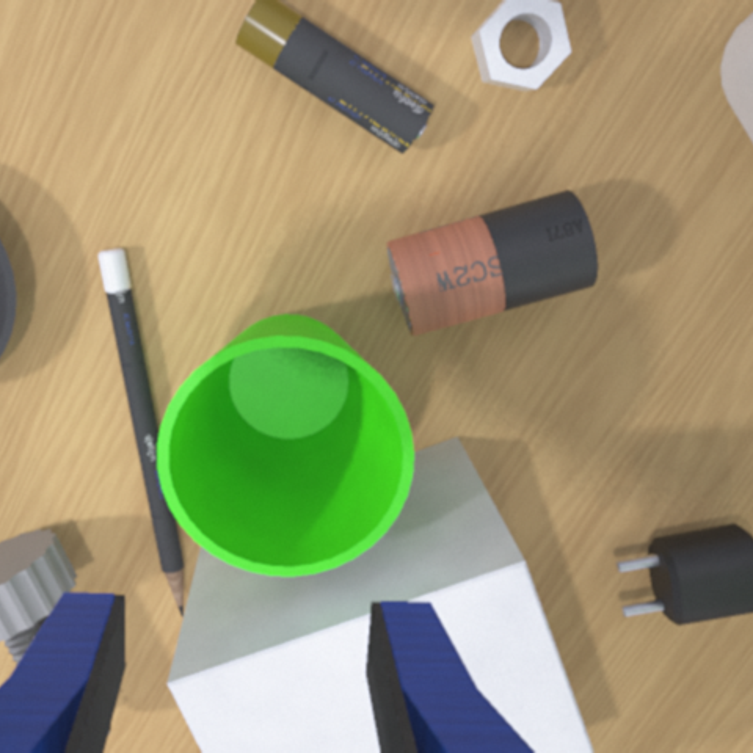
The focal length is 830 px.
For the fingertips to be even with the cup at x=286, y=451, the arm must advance 176mm.
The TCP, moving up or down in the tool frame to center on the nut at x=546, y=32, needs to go 98mm up.
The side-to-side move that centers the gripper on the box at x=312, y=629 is 15mm to the right.
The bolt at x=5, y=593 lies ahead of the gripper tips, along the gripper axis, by 148mm.
